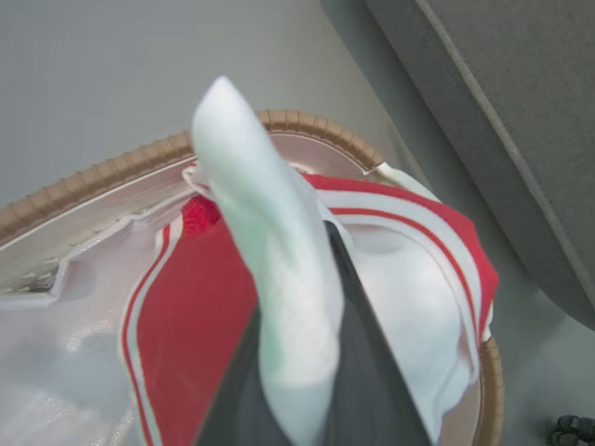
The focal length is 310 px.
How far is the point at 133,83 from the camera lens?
287mm

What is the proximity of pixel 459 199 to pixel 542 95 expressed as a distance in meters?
0.188

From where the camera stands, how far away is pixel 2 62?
257 mm

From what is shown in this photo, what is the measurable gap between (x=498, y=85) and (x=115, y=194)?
27.5 cm

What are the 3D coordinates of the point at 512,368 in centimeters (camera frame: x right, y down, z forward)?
(26.7, 18.2, 36.7)

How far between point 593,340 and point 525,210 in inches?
12.32

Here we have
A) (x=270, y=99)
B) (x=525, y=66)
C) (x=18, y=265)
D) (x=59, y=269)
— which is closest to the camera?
(x=18, y=265)

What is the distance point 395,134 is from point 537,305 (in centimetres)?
29.2

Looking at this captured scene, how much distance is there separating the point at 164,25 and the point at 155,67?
51mm

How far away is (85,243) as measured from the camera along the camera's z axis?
15.5cm

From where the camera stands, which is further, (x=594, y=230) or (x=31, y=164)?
(x=31, y=164)

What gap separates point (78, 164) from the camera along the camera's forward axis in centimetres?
26.6

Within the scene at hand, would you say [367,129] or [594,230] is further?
[367,129]

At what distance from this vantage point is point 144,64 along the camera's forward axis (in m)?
0.292

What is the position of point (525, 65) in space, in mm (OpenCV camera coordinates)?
(164, -113, 205)

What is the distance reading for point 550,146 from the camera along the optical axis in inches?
8.68

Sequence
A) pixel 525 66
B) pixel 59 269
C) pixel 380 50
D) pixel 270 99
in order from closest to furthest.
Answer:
pixel 59 269, pixel 525 66, pixel 270 99, pixel 380 50

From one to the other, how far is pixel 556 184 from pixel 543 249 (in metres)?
0.080

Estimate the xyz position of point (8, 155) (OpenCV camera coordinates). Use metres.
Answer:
(-0.247, -0.058, 0.251)

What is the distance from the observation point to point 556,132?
0.695 feet

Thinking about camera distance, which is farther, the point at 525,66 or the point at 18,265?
the point at 525,66

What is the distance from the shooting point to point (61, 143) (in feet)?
0.865

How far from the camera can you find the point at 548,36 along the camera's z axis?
18.5 cm
